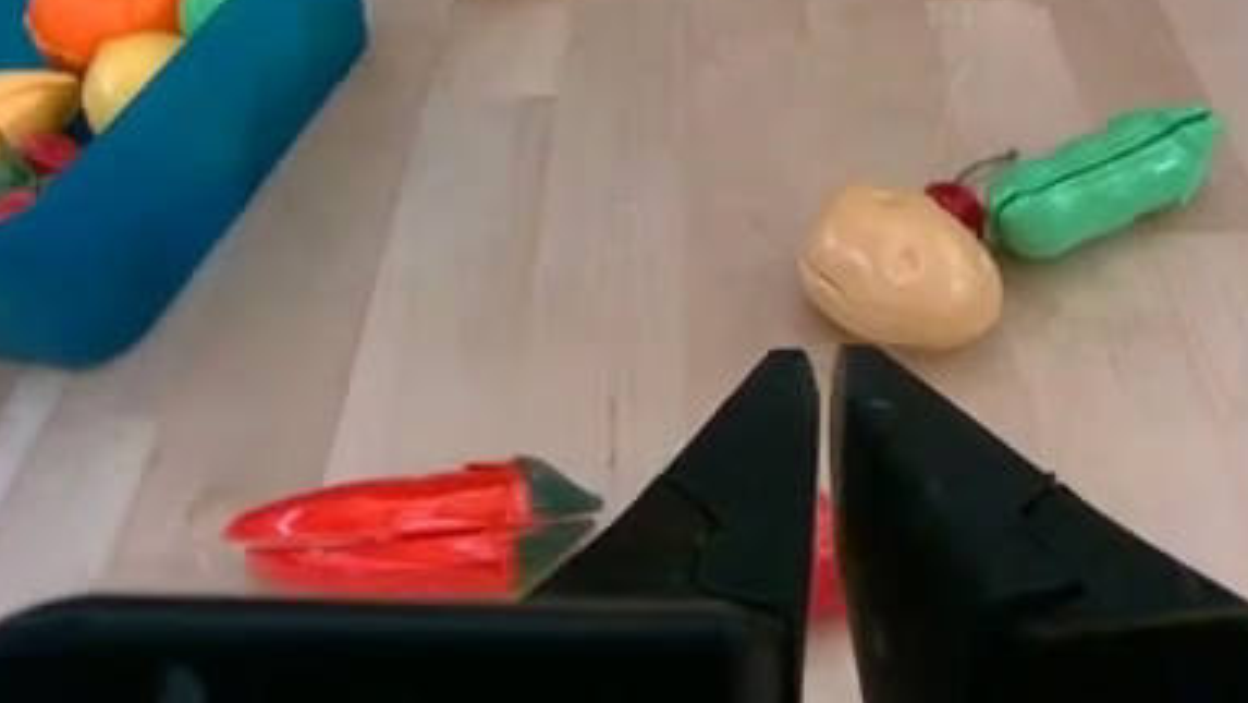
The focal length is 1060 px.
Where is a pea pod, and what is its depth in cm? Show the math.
Pixel: (1066, 197)
Endpoints: (1087, 136), (1126, 226)
Size in the image = √((1126 - 1087)² + (226 - 136)²) = 98 px
True size ≈ 2.9 cm
Depth = focal length · true size / size in the image = 1060 · 2.9 / 98 = 31.4 cm
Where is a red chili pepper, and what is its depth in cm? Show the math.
Pixel: (501, 495)
Endpoints: (227, 538), (576, 486)
Size in the image = √((576 - 227)² + (538 - 486)²) = 353 px
True size ≈ 8.0 cm
Depth = focal length · true size / size in the image = 1060 · 8.0 / 353 = 24.0 cm
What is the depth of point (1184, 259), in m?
0.324
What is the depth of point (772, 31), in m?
0.407
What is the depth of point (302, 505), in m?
0.239
